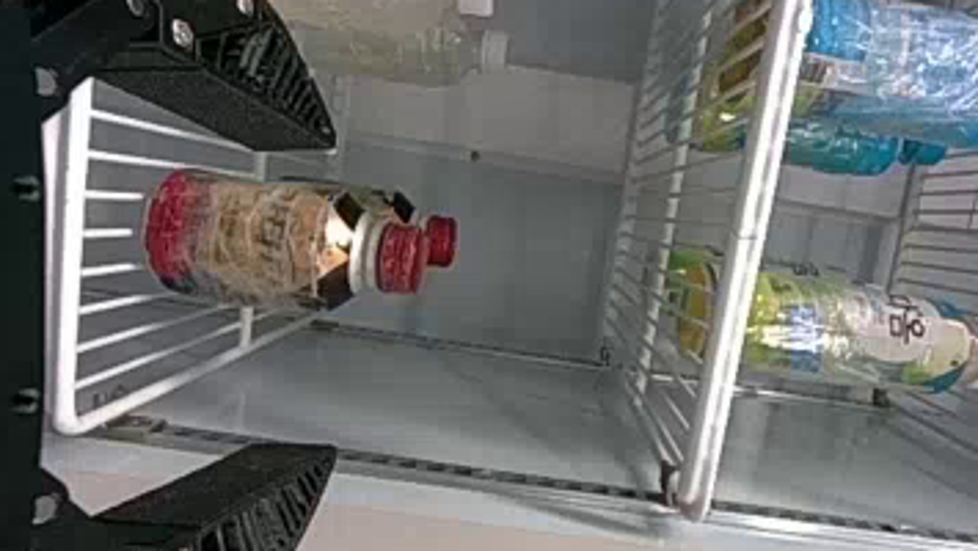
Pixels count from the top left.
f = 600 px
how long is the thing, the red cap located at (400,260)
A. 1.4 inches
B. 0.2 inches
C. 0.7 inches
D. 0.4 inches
A
